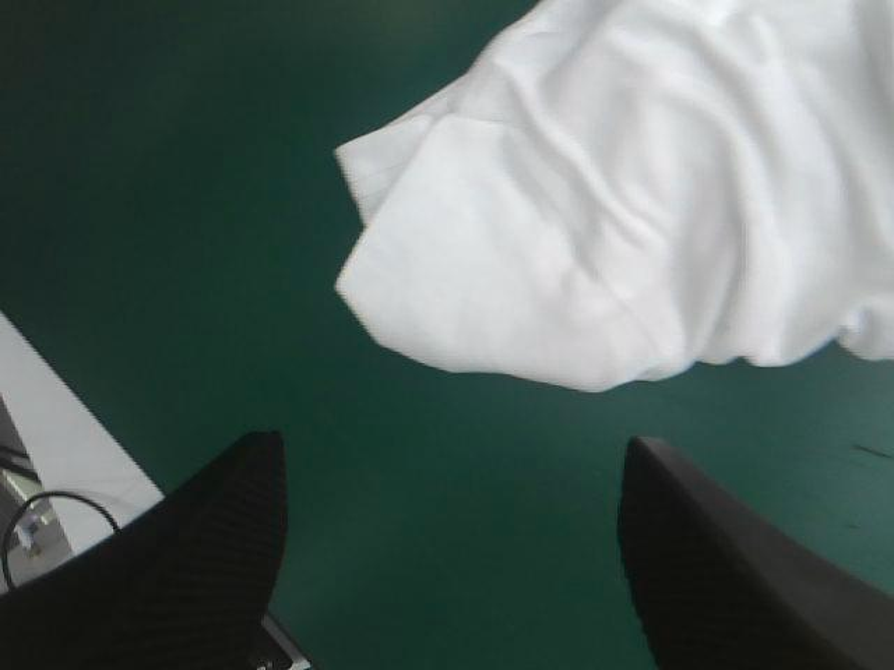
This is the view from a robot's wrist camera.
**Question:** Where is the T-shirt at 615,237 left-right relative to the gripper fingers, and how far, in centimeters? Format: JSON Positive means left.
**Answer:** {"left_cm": -5.3}

